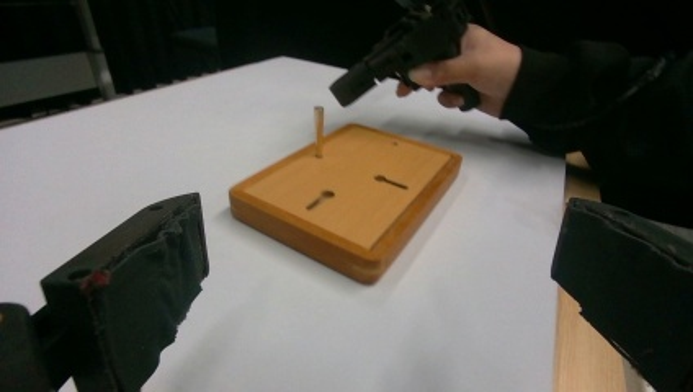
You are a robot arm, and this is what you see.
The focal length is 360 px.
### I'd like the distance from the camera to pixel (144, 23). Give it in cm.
148.2 centimetres

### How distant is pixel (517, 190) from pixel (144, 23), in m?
1.699 metres

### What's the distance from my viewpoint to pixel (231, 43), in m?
0.881 metres

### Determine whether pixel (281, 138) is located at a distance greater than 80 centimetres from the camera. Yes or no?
No

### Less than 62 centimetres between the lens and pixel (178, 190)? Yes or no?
Yes

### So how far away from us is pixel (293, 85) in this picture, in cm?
53.6 centimetres

